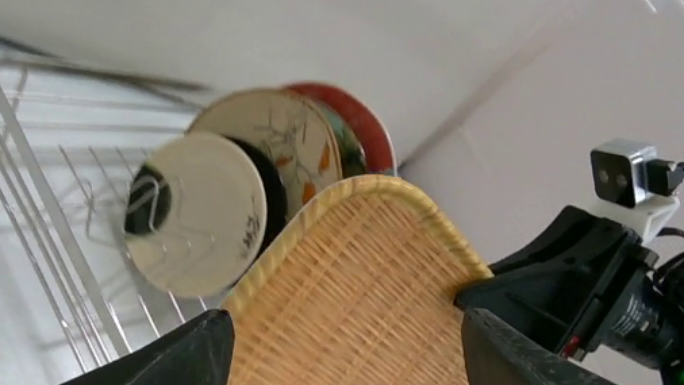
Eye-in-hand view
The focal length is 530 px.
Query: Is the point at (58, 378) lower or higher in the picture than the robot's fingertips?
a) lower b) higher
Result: a) lower
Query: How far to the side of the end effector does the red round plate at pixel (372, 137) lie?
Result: Right 1.3 cm
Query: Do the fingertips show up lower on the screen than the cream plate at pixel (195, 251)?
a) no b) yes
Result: b) yes
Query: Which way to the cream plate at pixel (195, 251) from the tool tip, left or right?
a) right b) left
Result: b) left
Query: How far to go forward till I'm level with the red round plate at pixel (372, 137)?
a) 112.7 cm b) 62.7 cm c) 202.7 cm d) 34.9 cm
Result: d) 34.9 cm
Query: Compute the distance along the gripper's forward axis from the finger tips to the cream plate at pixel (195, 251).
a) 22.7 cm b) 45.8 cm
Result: a) 22.7 cm
